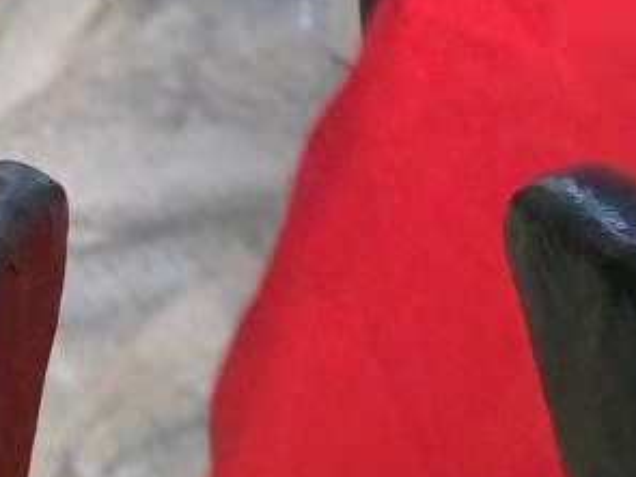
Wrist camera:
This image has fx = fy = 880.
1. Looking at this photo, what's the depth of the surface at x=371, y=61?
30.2 cm.
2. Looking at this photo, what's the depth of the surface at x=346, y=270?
30.7 cm.
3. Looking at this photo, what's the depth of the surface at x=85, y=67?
88.5 cm.
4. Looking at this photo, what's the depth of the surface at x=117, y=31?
91.9 cm.
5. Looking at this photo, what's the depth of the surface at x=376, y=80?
29.7 cm.
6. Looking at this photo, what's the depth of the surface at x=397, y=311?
29.4 cm.
